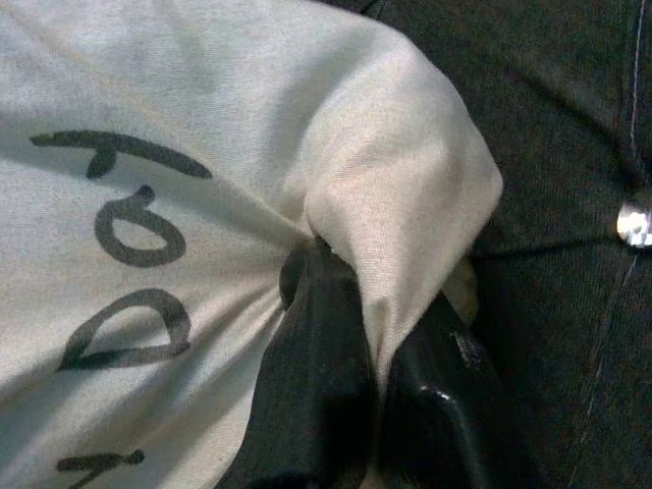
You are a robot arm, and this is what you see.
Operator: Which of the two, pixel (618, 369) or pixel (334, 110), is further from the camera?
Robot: pixel (618, 369)
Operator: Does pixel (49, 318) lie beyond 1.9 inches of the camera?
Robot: Yep.
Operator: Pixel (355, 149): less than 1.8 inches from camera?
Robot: Nope.
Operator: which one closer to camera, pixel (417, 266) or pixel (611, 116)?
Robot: pixel (417, 266)
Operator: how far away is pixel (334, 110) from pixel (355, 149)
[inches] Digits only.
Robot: 0.7
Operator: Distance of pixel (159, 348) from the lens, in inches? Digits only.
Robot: 3.4
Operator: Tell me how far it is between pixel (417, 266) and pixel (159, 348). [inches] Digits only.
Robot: 2.2
